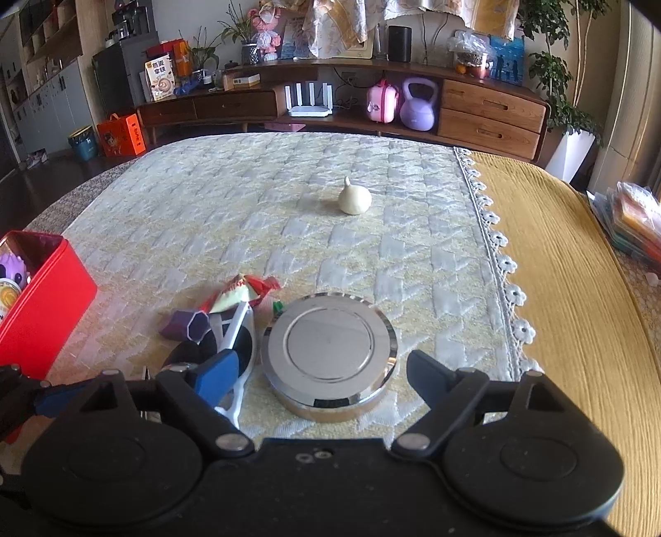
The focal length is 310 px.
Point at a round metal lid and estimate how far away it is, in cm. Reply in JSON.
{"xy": [329, 349], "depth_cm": 16.1}
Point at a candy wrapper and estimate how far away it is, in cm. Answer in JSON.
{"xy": [244, 288], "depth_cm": 20.0}
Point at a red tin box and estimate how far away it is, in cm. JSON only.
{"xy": [72, 286], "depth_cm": 19.8}
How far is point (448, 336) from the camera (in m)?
0.191
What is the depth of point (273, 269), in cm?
23.9
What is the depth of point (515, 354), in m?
0.176
